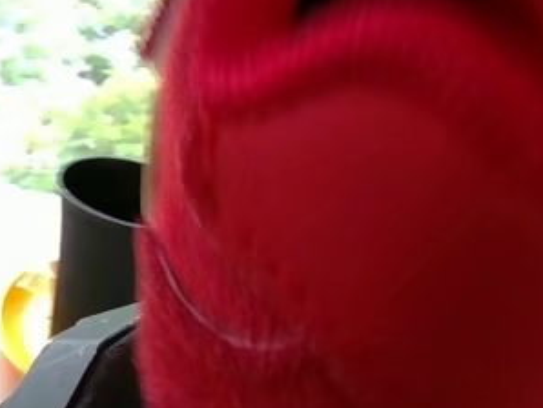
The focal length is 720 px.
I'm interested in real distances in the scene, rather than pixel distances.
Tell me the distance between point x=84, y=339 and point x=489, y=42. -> Around 5.4 centimeters.
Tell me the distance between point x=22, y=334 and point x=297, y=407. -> Around 44.6 centimeters.
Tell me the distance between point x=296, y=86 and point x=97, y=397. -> Around 3.8 centimeters.
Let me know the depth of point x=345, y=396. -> I'd estimate 6.2 centimeters.
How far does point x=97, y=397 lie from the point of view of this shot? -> Around 7.5 centimeters.
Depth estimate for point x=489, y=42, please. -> I'd estimate 6.2 centimeters.
